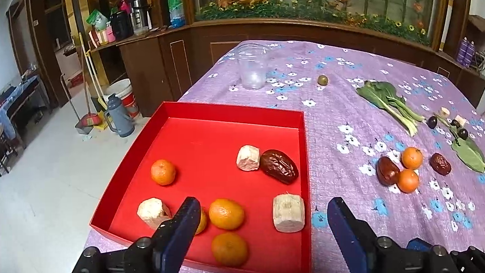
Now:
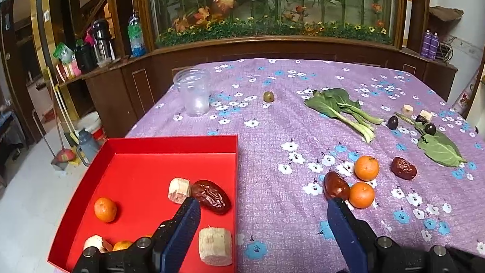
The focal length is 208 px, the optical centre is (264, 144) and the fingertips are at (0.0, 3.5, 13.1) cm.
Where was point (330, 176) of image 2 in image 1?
[383, 160]
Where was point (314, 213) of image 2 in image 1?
[370, 191]
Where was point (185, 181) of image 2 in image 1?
[256, 149]
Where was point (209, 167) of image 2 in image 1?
[274, 139]
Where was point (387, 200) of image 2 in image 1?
[426, 189]
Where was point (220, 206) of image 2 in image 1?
[290, 175]
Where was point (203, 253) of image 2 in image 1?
[279, 218]
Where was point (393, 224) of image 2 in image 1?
[430, 211]
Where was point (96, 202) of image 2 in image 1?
[154, 164]
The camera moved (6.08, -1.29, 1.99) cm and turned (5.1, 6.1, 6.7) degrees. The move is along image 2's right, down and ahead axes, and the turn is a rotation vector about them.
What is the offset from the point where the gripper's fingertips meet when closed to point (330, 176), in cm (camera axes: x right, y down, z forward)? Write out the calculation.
Same point in image 1: (383, 160)
Lens distortion: too large to triangulate
Depth by eye ≈ 25.3 cm
Right of the camera ≈ 8.3 cm
Down from the camera ≈ 4.1 cm
From the fingertips = (right, down, depth) - fingertips = (8.3, 4.1, 25.3) - (0.0, 3.5, 13.1) = (8.3, 0.6, 12.2) cm
Between the fingers? no
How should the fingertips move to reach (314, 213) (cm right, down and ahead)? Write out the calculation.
Same point in image 1: (370, 191)
Lens distortion: too large to triangulate
Depth by eye ≈ 23.1 cm
Right of the camera ≈ 6.0 cm
Down from the camera ≈ 8.2 cm
From the fingertips = (right, down, depth) - fingertips = (6.0, 8.2, 23.1) - (0.0, 3.5, 13.1) = (6.0, 4.7, 10.0) cm
Between the fingers? no
